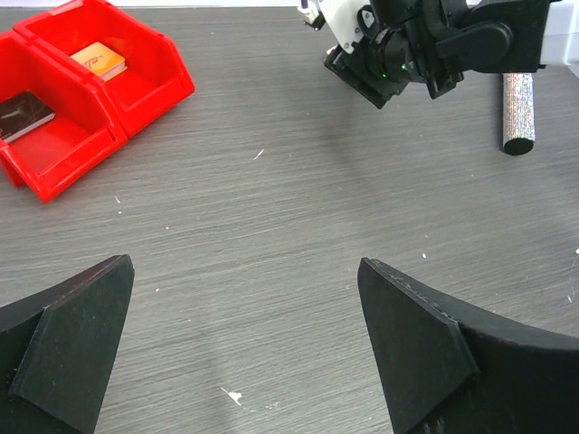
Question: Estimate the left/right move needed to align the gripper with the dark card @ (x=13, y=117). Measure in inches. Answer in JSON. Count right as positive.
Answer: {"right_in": -11}

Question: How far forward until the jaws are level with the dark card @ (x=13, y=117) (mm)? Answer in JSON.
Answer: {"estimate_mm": 309}

